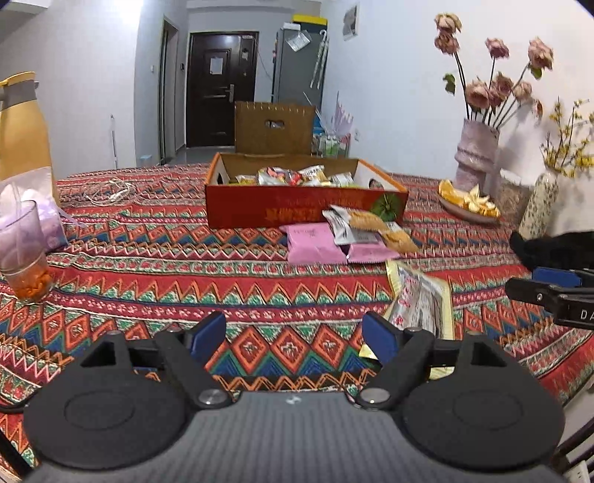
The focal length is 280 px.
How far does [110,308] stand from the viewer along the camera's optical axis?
238mm

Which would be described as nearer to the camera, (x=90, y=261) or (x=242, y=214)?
(x=90, y=261)

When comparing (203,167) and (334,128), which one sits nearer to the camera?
(203,167)

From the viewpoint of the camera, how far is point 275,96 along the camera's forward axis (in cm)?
276.0

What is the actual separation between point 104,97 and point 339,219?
289.1 centimetres

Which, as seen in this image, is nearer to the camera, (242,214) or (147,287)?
(147,287)

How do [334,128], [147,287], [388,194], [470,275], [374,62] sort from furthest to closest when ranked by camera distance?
[334,128]
[374,62]
[388,194]
[470,275]
[147,287]

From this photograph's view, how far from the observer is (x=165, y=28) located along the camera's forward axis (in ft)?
8.134

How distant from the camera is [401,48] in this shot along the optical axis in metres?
1.186

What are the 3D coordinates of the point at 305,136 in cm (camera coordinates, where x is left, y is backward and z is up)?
(-4.8, -126.8, 53.5)

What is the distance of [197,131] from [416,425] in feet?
16.336

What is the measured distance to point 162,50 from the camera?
8.413 feet

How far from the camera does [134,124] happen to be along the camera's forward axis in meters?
2.240

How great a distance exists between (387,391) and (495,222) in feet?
2.273

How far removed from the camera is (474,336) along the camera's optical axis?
0.082 m

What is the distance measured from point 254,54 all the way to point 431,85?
12.770 ft

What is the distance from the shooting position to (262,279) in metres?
0.311

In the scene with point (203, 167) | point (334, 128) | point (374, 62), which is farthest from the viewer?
point (334, 128)

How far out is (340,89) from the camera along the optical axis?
2.215 m

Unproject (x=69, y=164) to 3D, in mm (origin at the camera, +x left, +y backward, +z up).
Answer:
(2471, -2180, 912)

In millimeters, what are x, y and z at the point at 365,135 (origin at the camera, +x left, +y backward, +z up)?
(-487, -1786, 784)

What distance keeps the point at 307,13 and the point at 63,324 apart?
405.2cm

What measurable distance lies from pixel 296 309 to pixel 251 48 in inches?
190.20
